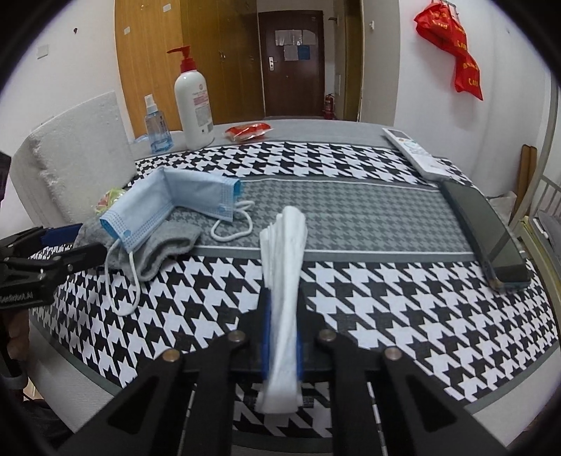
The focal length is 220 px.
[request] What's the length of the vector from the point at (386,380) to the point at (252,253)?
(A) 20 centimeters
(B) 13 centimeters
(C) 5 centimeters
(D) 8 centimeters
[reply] (B) 13 centimeters
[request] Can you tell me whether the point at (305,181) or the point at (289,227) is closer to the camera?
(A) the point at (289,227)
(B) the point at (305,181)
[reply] (A) the point at (289,227)
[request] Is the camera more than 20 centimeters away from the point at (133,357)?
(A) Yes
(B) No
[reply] (B) No
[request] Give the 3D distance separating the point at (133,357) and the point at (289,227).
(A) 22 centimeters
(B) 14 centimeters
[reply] (B) 14 centimeters
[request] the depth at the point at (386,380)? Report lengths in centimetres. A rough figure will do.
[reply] 5 centimeters.
